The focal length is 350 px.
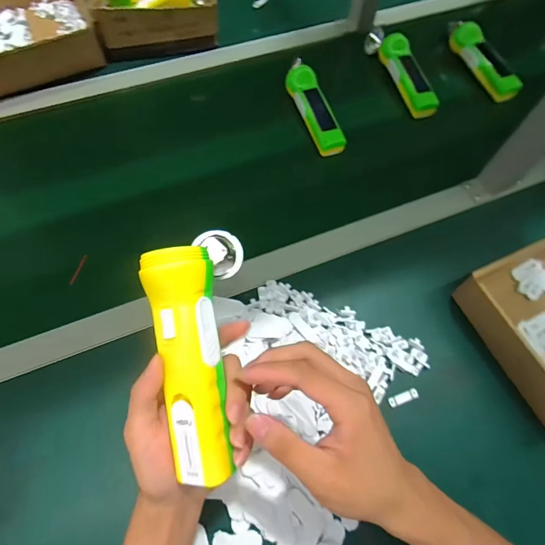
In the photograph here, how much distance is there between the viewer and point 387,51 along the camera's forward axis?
642 millimetres

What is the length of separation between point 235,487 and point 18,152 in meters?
0.649

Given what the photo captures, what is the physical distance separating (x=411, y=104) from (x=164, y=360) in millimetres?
595

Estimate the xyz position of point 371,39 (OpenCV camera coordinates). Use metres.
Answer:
(0.195, -0.461, 0.687)

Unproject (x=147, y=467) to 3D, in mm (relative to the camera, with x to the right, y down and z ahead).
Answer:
(-87, 134, 241)

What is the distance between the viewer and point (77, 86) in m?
0.638

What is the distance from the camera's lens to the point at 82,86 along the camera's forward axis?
2.101 ft

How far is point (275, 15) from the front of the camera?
28.14 inches

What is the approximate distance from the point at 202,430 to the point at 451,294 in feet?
1.254

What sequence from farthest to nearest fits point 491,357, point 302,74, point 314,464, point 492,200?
point 302,74
point 492,200
point 491,357
point 314,464

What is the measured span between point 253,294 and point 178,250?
0.747 feet

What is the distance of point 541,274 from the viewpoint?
481mm

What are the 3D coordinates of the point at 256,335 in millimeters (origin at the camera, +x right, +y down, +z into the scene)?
(-20, 78, 430)

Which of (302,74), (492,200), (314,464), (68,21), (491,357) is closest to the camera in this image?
(314,464)

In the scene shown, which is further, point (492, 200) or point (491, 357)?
point (492, 200)

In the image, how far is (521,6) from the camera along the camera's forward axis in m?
1.124

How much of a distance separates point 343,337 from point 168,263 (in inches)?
10.47

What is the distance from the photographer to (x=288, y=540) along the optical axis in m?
0.357

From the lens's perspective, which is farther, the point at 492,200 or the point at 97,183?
the point at 97,183

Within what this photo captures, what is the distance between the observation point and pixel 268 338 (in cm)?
42.8

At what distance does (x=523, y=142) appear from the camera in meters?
0.469

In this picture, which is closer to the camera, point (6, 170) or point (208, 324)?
point (208, 324)

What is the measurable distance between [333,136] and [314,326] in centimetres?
30.9
